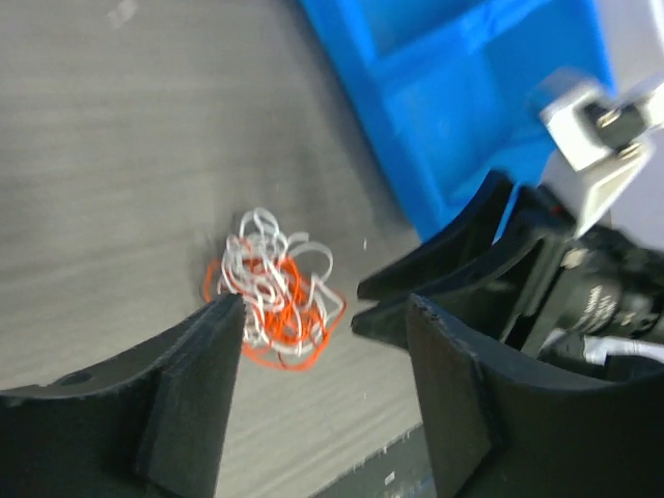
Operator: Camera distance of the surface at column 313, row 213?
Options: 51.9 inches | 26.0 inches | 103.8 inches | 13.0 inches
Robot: 13.0 inches
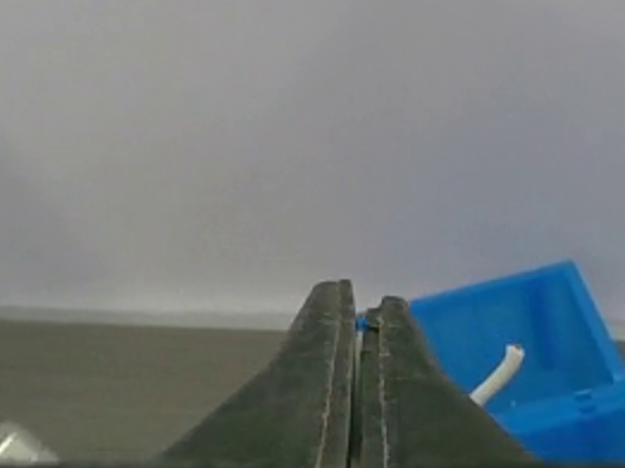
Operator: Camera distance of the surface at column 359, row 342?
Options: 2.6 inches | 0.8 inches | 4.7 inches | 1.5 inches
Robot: 4.7 inches
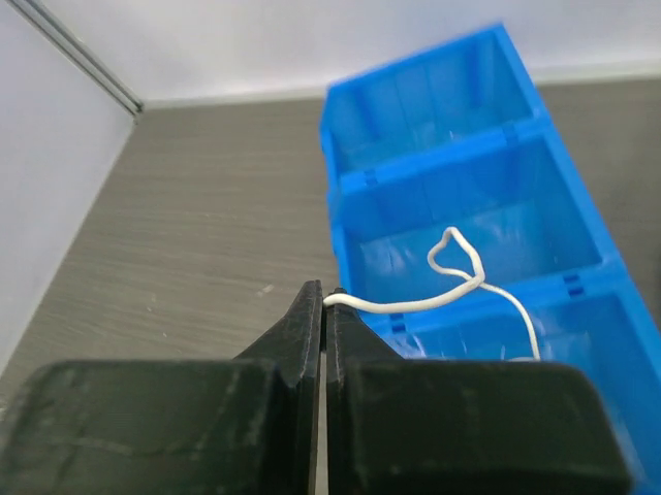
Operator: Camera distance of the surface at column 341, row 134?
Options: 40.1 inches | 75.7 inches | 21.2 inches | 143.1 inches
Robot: 21.2 inches
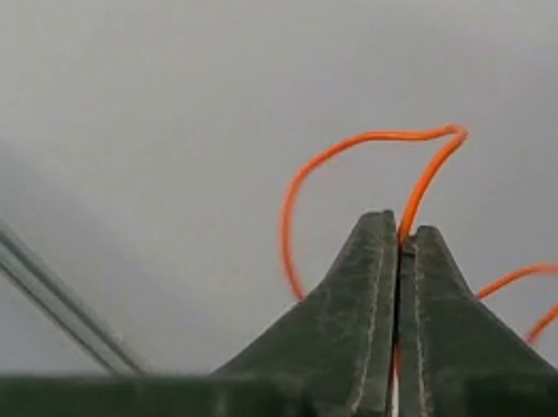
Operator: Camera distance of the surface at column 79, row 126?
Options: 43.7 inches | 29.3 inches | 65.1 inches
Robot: 29.3 inches
